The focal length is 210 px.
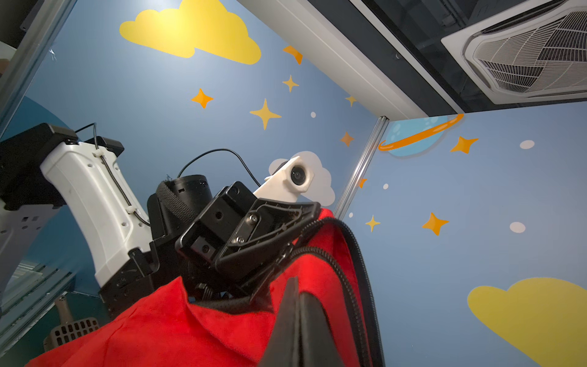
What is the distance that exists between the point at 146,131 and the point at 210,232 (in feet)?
1.987

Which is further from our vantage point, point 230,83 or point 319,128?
point 319,128

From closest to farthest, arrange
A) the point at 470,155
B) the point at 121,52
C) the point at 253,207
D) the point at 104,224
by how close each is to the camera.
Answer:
the point at 253,207 < the point at 104,224 < the point at 470,155 < the point at 121,52

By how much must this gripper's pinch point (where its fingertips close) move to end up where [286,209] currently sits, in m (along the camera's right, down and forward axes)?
(-0.007, -0.016, 0.087)

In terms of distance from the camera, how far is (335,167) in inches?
33.85

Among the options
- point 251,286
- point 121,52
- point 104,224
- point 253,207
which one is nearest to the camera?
point 251,286

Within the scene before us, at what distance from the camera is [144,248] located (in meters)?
0.257

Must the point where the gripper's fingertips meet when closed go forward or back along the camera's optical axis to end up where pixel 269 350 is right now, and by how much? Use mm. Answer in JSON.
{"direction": "back", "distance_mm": 36}

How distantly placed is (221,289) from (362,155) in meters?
0.809

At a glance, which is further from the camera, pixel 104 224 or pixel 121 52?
pixel 121 52

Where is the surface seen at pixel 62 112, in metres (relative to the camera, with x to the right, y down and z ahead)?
(-0.634, -0.141, 0.558)

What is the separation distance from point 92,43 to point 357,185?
95.5 cm

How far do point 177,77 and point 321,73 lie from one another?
49.7cm

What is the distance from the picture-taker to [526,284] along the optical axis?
1.197ft

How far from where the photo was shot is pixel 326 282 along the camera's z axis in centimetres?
8.8

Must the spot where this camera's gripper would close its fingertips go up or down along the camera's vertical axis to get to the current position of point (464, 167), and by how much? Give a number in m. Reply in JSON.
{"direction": "up", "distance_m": 0.051}

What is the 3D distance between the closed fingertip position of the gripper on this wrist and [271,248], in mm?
69

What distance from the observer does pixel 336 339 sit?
0.081m

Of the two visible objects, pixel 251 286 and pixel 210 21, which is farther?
pixel 210 21

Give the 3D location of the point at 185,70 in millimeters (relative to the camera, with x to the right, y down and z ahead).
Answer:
(-342, -285, 641)

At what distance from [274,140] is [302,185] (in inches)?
21.09

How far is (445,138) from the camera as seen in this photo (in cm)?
61.5

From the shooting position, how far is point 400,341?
49.1 centimetres

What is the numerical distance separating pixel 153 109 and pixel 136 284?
21.70 inches

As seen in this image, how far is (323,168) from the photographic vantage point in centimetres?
84.1

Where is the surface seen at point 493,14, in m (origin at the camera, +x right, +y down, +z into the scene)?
(1.404, -1.010, 1.443)

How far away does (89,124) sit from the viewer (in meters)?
0.579
